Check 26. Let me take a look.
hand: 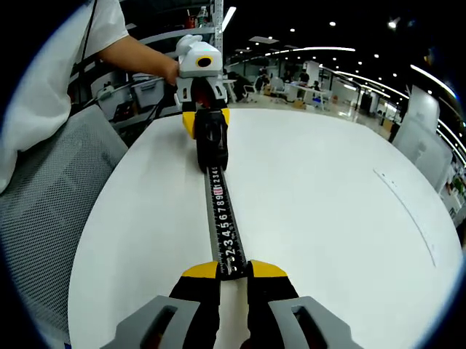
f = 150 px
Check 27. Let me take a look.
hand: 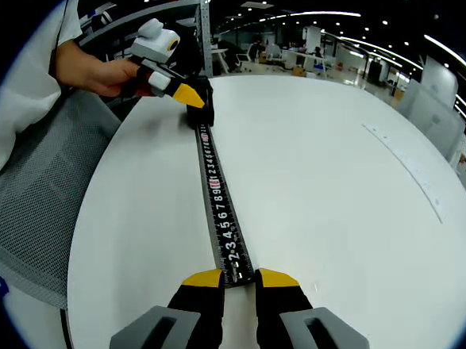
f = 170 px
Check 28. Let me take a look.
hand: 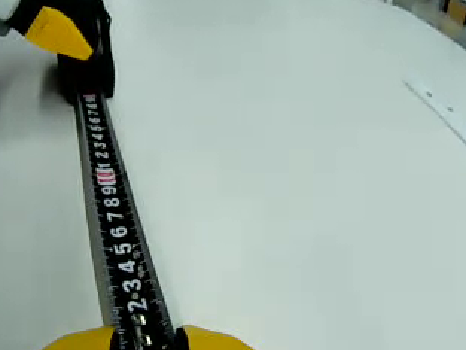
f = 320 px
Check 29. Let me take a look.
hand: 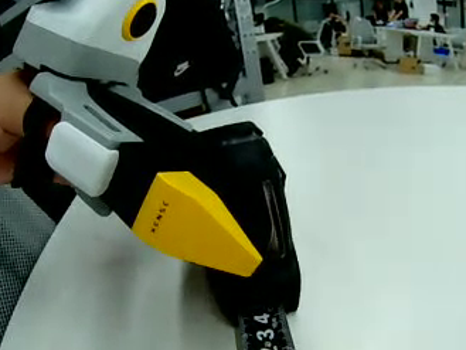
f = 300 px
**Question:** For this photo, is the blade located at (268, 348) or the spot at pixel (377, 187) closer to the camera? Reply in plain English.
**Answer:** For the blade located at (268, 348) versus the spot at pixel (377, 187), closer to the camera is the blade located at (268, 348).

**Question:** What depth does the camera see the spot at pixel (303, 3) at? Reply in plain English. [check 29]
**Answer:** The range from the camera to the spot at pixel (303, 3) is 4.824 metres.

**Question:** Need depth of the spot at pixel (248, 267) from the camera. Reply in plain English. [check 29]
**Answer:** The depth of the spot at pixel (248, 267) is 0.119 metres.

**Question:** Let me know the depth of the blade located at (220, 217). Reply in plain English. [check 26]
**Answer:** The blade located at (220, 217) sits 0.157 metres from the camera.

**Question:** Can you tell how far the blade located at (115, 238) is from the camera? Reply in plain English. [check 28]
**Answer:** From the look of it, the blade located at (115, 238) is 0.142 metres from the camera.

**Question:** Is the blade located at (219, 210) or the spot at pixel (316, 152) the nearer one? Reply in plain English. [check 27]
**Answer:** Comparing how far the blade located at (219, 210) and the spot at pixel (316, 152) are from the camera, the nearer is the blade located at (219, 210).

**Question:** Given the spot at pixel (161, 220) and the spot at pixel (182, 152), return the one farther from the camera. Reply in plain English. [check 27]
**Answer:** For the spot at pixel (161, 220) versus the spot at pixel (182, 152), the deeper object is the spot at pixel (182, 152).

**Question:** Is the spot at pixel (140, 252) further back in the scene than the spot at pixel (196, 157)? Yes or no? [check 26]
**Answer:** no

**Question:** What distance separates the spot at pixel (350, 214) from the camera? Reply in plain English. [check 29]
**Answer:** The camera sees the spot at pixel (350, 214) at a depth of 0.213 metres.

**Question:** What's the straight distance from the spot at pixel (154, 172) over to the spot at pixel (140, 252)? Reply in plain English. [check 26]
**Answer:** The spot at pixel (140, 252) lies at a distance from the spot at pixel (154, 172) of about 0.153 metres.

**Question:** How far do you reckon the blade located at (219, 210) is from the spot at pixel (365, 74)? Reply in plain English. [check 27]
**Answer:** Measured in 3D, the distance from the blade located at (219, 210) to the spot at pixel (365, 74) is 6.025 metres.

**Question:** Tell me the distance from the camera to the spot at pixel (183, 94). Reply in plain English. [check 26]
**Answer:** The photo places the spot at pixel (183, 94) at a depth of 0.244 metres.

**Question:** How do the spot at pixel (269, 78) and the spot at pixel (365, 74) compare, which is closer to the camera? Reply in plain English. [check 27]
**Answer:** Of the spot at pixel (269, 78) and the spot at pixel (365, 74), the lower depth value goes to the spot at pixel (269, 78).

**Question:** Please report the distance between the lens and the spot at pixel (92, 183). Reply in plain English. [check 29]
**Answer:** The range from the camera to the spot at pixel (92, 183) is 0.110 metres.

